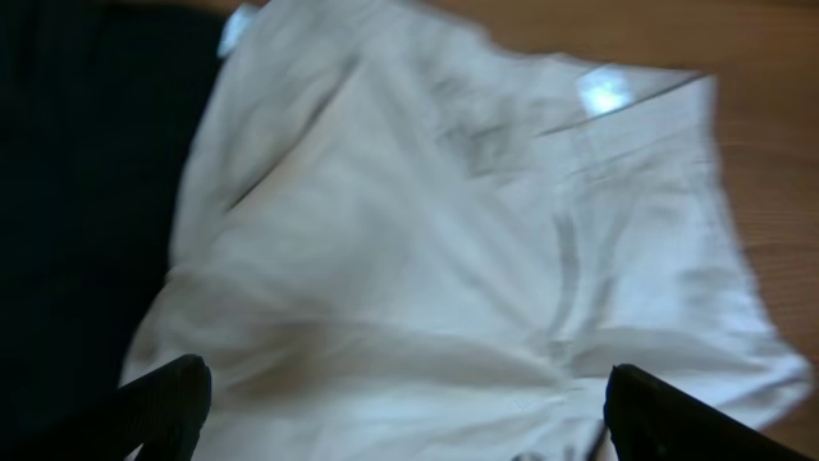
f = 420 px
The sideways correction needed to align the end effector with the black garment seen at (109, 68) is 0.206 m to the left.
The forward distance from the fingertips along the approach axis to the black garment seen at (109, 68) is 0.230 m.
